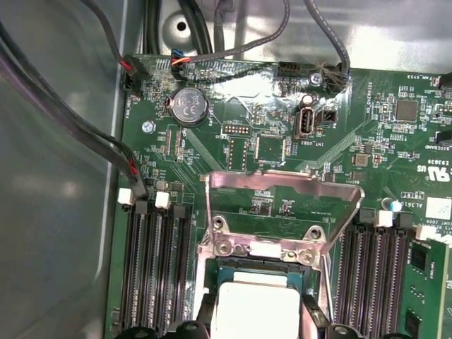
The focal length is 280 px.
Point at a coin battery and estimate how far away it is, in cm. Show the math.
Position in the image: (189, 106)
Endpoints: (177, 90), (200, 122)
Span in pixels = sqrt((200 - 177)^2 + (122 - 90)^2) = 39 px
Real span ≈ 2.2 cm
Depth = focal length * real span / span in pixels = 280 * 2.2 / 39 = 15.8 cm
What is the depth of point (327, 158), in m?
0.160
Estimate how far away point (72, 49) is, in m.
0.129
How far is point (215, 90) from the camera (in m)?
0.158
